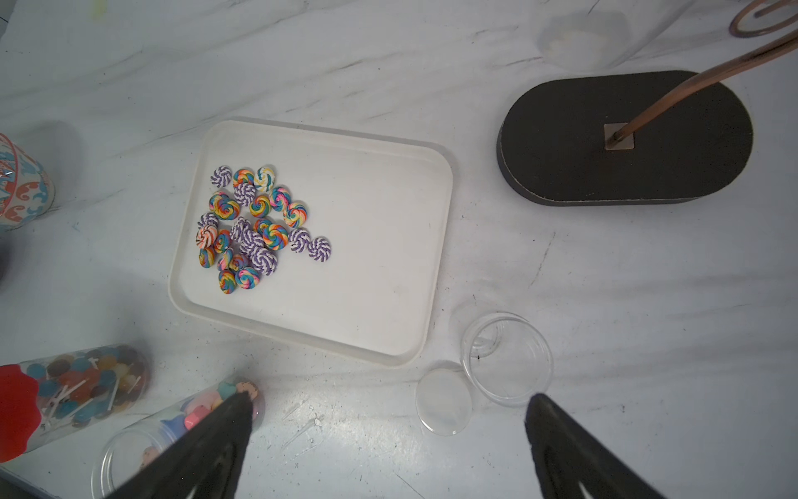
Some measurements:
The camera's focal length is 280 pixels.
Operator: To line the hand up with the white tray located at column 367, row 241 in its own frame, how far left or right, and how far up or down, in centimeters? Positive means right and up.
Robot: -2.5, -4.4
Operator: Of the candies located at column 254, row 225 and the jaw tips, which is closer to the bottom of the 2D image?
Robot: the jaw tips
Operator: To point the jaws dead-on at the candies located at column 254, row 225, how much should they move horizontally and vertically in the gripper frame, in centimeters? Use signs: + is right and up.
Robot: -15.8, -3.4
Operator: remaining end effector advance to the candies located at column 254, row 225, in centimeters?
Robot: 24.0
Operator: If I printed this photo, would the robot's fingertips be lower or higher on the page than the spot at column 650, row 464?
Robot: higher
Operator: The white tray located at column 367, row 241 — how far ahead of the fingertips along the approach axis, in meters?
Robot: 0.219
